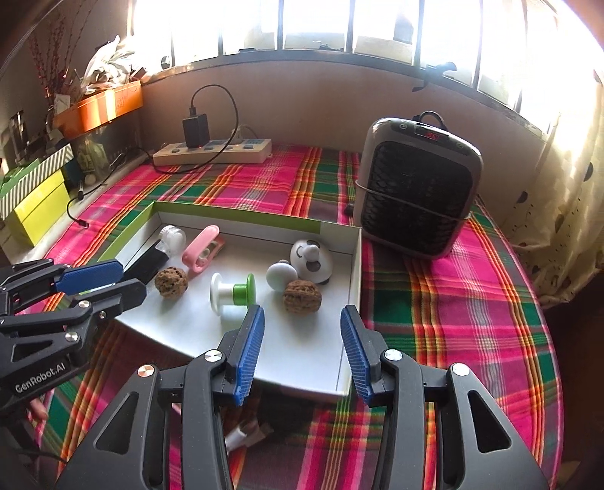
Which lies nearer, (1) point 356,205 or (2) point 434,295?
(2) point 434,295

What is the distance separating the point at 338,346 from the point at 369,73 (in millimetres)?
461

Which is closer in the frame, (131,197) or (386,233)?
(386,233)

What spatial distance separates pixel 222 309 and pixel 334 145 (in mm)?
415

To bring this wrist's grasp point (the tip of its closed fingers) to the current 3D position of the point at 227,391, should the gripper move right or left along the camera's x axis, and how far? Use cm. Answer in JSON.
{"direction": "left", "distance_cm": 2.5}

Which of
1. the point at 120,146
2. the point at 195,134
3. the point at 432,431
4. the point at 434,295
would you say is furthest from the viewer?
the point at 120,146

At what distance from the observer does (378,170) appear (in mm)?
191

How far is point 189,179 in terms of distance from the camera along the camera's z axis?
1.153ft

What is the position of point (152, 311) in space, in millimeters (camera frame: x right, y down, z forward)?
(-132, 52, 172)

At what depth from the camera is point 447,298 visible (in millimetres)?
192

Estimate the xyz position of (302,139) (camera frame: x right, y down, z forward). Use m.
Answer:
(0.004, -0.243, 0.459)

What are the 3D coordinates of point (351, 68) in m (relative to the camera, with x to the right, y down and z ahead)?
(0.098, -0.355, 0.334)

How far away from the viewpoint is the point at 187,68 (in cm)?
36.4

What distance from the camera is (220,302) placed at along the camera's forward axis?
0.16 m

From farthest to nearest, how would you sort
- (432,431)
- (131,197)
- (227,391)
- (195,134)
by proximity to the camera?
(195,134), (131,197), (432,431), (227,391)

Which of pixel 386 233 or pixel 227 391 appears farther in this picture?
pixel 386 233

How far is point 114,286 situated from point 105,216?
0.28m

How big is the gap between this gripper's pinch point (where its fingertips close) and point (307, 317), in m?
0.05

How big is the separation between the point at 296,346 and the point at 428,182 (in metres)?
0.17

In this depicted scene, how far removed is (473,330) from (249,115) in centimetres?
53.5

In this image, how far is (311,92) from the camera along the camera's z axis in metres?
0.39

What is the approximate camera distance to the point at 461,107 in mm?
323

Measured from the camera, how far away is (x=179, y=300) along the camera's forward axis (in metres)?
0.18

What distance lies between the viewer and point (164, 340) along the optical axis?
6.10 inches

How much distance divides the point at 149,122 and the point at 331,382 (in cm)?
67.4

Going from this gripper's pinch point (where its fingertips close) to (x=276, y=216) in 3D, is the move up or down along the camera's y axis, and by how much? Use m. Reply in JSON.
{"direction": "up", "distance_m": 0.070}

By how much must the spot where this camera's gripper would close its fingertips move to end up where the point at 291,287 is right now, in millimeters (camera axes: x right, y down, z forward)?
(-8, -11, 43)
